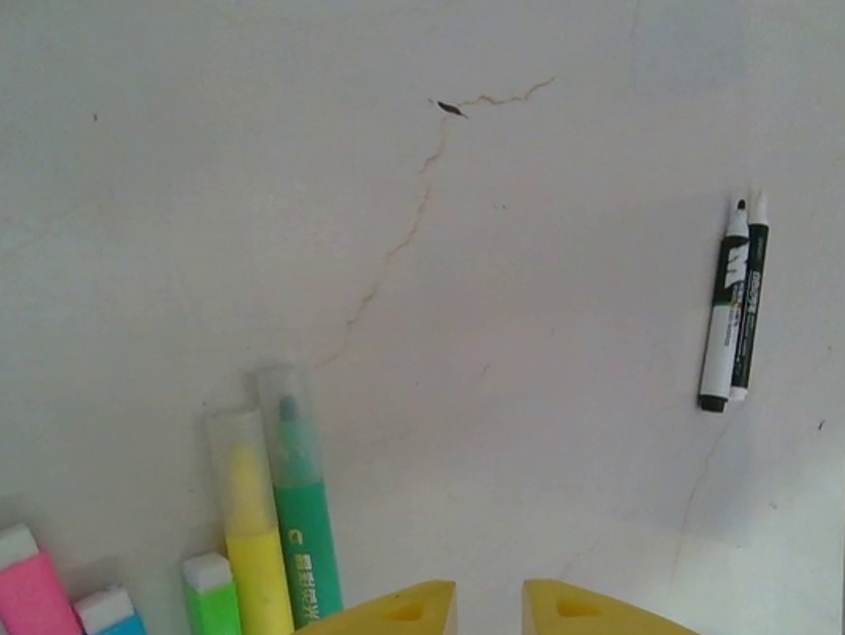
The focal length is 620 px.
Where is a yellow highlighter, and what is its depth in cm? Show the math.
Pixel: (233, 434)
Edge pixels: (225, 535), (275, 526)
Size in pixels = sqrt((275 - 225)^2 + (535 - 526)^2) = 51 px
Physical size: about 1.4 cm
Depth = focal length * physical size / size in pixels = 620 * 1.4 / 51 = 17.0 cm
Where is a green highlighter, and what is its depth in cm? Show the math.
Pixel: (293, 447)
Edge pixels: (276, 498), (324, 491)
Size in pixels = sqrt((324 - 276)^2 + (498 - 491)^2) = 49 px
Physical size: about 1.4 cm
Depth = focal length * physical size / size in pixels = 620 * 1.4 / 49 = 17.7 cm
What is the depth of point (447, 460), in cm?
24.1
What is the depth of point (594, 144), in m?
0.292
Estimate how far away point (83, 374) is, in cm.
15.7
